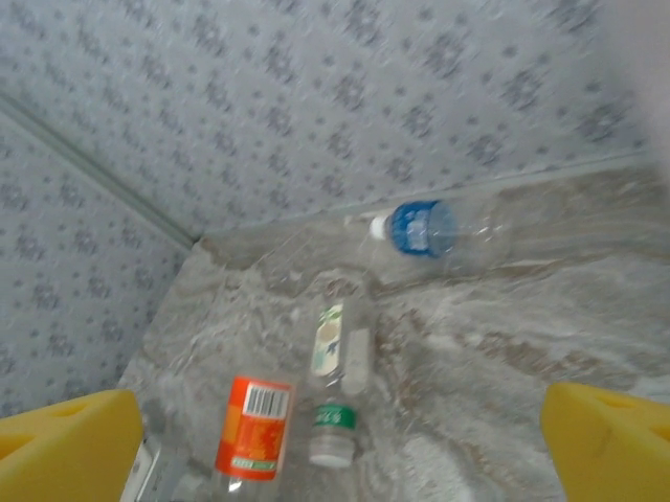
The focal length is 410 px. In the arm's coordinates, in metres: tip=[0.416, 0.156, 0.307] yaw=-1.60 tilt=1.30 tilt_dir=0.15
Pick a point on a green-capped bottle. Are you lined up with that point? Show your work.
Green-capped bottle: at (337, 361)
Where the gripper would land if it went straight down: below the image
Offset right in the image ~ -0.140 m
Offset up in the image ~ 0.168 m
Image right, in the arm's axes = (cos(yaw), sin(yaw)) = (cos(-1.60), sin(-1.60)) = (-0.029, -1.000)
Image up, in the arm's axes = (-sin(yaw), cos(yaw)) = (1.000, -0.029)
Move = offset right * image right + offset up * image up = -0.140 * (-0.029, -1.000) + 0.168 * (1.000, -0.029) = (0.172, 0.135) m
New position = tip + move = (0.416, 0.156) + (0.172, 0.135) = (0.588, 0.291) m
Distance to move = sqrt(0.172**2 + 0.135**2) = 0.219 m
Lined up (within 0.02 m)? 0.219 >= 0.02, so no
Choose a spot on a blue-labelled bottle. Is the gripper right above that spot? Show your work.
Blue-labelled bottle: at (424, 228)
Where the gripper would land if it went straight down: below the image
Offset right in the image ~ -0.025 m
Offset up in the image ~ 0.284 m
Image right, in the arm's axes = (cos(yaw), sin(yaw)) = (cos(-1.60), sin(-1.60)) = (-0.029, -1.000)
Image up, in the arm's axes = (-sin(yaw), cos(yaw)) = (1.000, -0.029)
Move = offset right * image right + offset up * image up = -0.025 * (-0.029, -1.000) + 0.284 * (1.000, -0.029) = (0.285, 0.017) m
New position = tip + move = (0.416, 0.156) + (0.285, 0.017) = (0.701, 0.173) m
Distance to move = sqrt(0.285**2 + 0.017**2) = 0.286 m
Lined up (within 0.02 m)? 0.286 >= 0.02, so no
